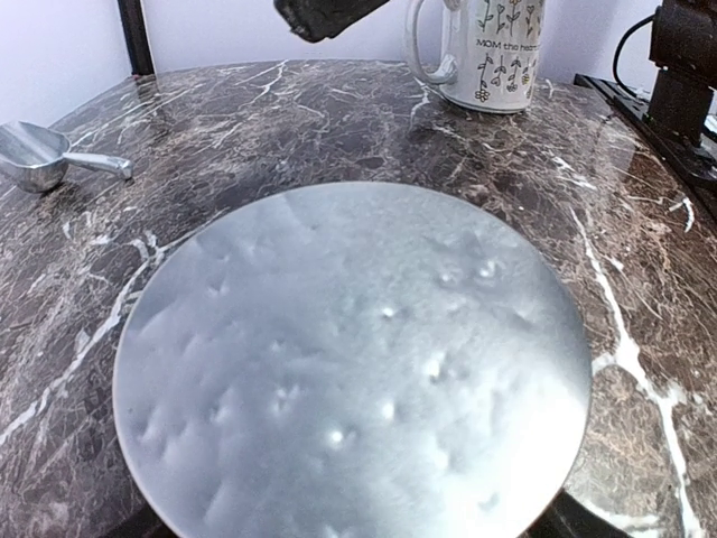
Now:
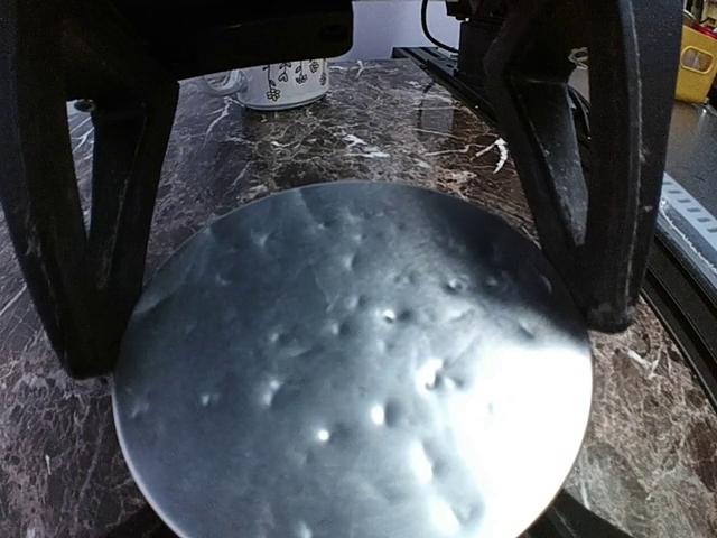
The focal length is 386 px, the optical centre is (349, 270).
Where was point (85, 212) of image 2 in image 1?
[282, 161]
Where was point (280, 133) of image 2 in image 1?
[489, 137]
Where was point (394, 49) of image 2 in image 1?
[577, 76]
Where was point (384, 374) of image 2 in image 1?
moved
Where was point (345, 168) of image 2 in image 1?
[559, 191]
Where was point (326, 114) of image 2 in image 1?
[530, 129]
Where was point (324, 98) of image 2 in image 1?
[524, 111]
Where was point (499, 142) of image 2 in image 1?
[686, 202]
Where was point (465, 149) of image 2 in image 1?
[660, 201]
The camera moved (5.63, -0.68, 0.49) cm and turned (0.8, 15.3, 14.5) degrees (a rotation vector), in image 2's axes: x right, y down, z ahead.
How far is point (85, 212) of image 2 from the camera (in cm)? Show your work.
Same point in image 1: (282, 161)
Lens distortion: too large to triangulate
Depth by eye ~ 21.3 cm
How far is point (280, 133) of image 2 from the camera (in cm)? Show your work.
Same point in image 1: (489, 137)
Lens distortion: too large to triangulate
Depth by eye ~ 27.1 cm
